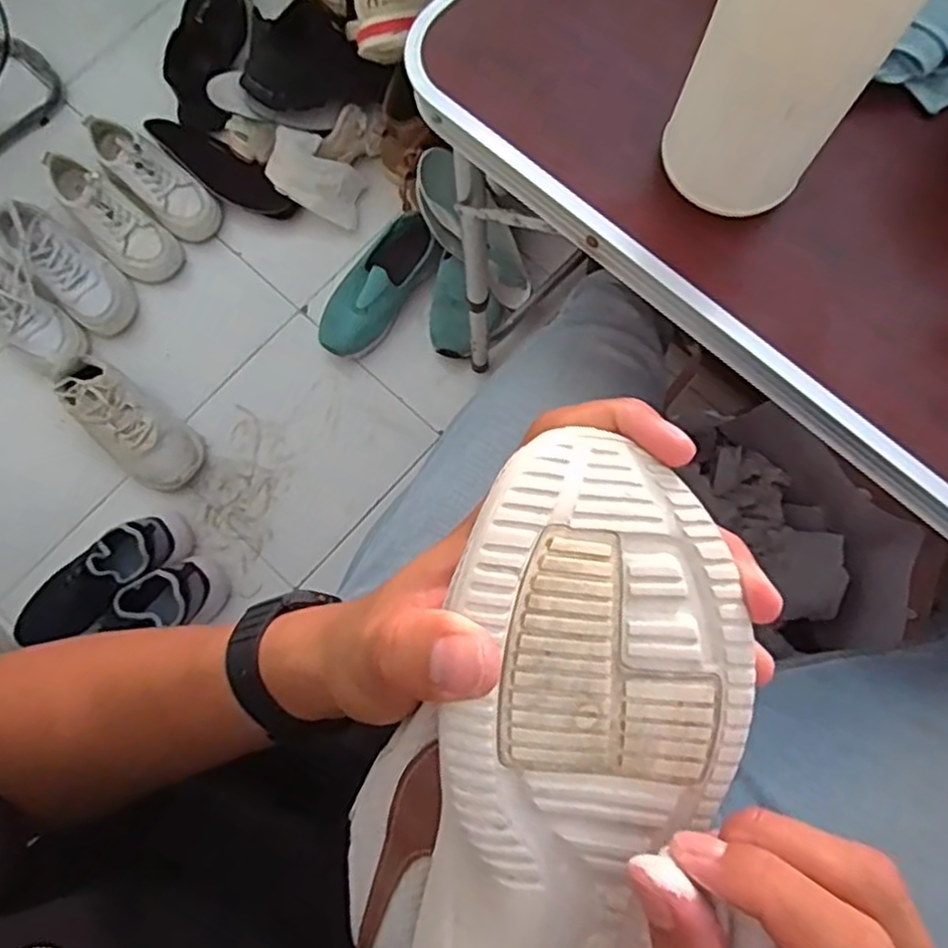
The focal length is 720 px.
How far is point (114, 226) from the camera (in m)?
1.057
